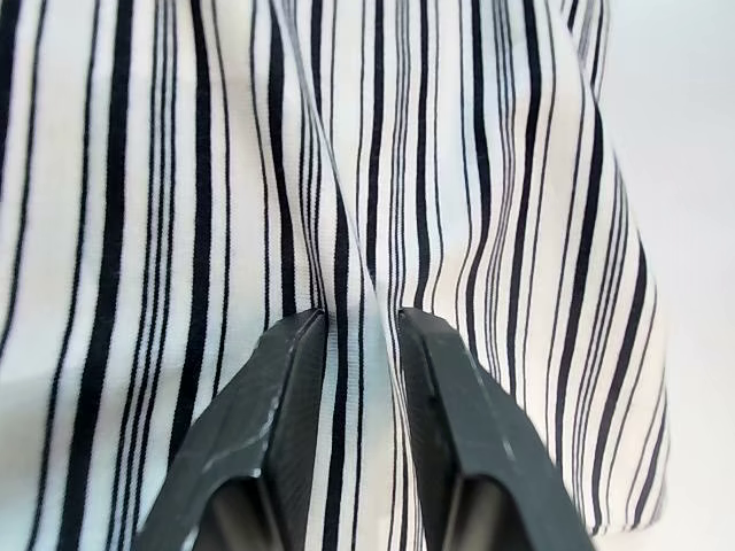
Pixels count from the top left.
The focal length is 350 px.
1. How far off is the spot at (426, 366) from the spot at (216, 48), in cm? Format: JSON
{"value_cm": 8.8}
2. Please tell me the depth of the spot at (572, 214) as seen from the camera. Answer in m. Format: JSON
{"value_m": 0.127}
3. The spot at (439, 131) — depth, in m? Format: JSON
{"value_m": 0.111}
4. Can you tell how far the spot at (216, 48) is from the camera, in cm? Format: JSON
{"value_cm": 8.3}
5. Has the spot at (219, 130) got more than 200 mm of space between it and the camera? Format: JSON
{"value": false}
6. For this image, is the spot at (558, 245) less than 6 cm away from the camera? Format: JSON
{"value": false}
